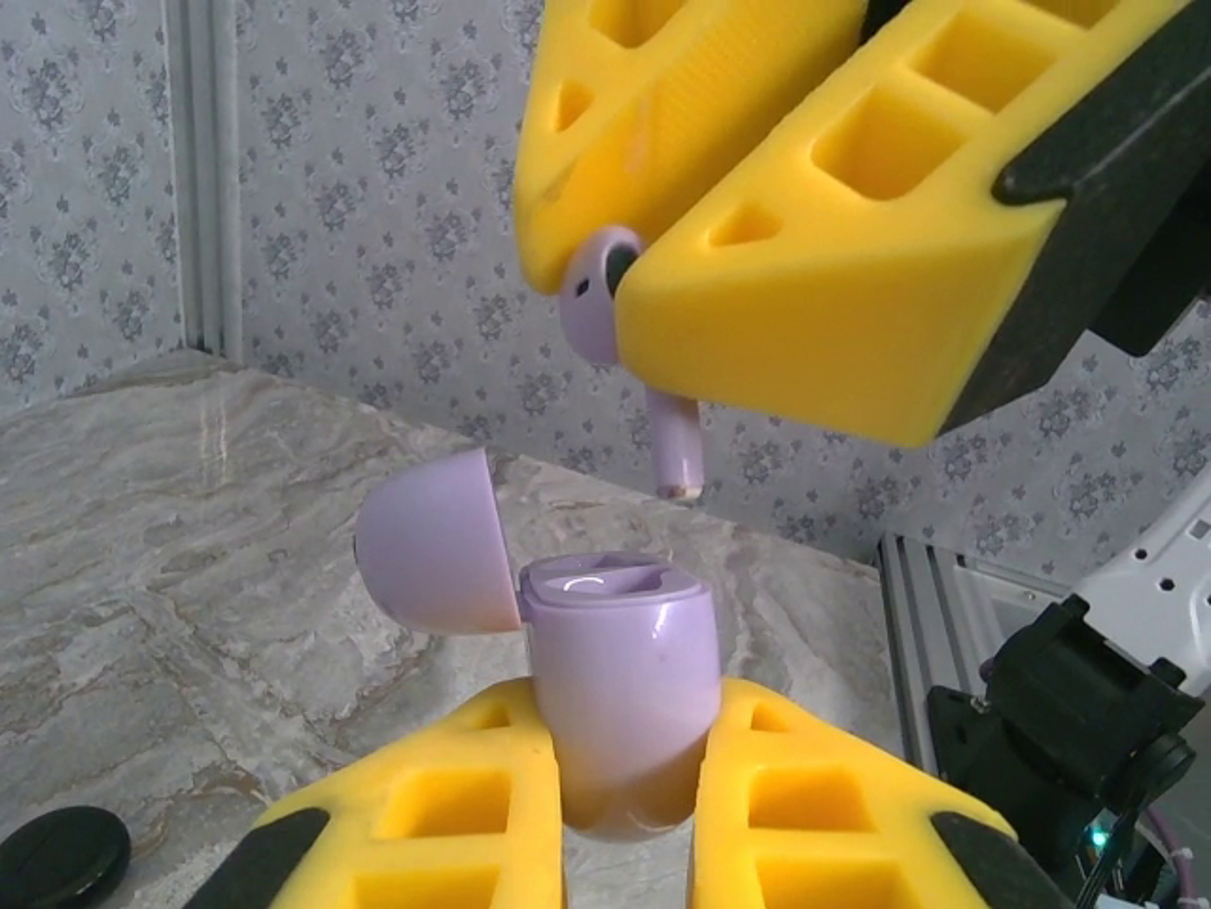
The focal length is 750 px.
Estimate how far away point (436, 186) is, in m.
0.684
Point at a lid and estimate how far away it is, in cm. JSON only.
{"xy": [430, 553], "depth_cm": 7.5}
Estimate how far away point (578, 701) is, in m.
0.073
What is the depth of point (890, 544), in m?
0.706
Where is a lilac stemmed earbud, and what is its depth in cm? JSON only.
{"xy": [598, 266], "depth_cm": 8.1}
